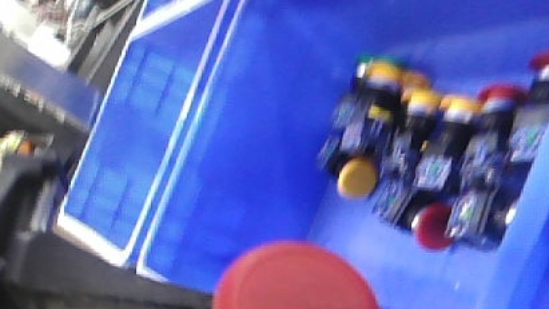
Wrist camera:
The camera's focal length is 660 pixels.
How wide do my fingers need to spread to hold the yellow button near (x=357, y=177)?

3.6 centimeters

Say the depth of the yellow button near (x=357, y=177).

60.9 centimeters

